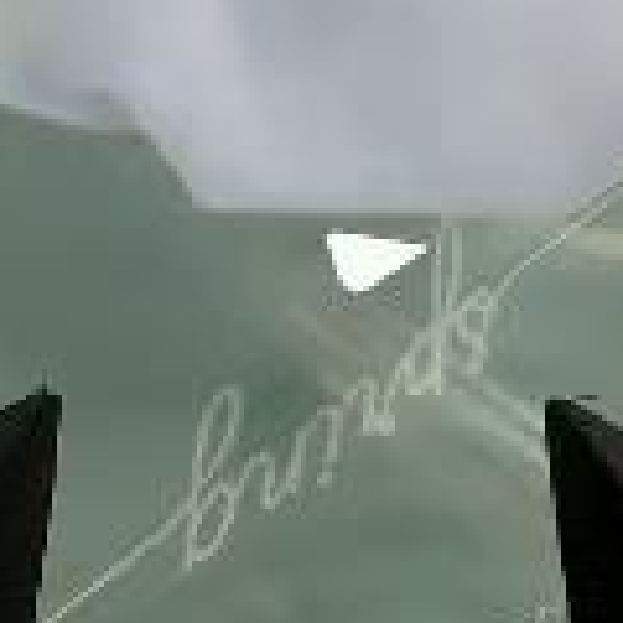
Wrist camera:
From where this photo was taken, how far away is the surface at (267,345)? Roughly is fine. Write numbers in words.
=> Eleven inches
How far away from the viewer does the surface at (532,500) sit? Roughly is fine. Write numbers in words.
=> Fourteen inches
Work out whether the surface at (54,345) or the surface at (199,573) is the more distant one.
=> The surface at (199,573)
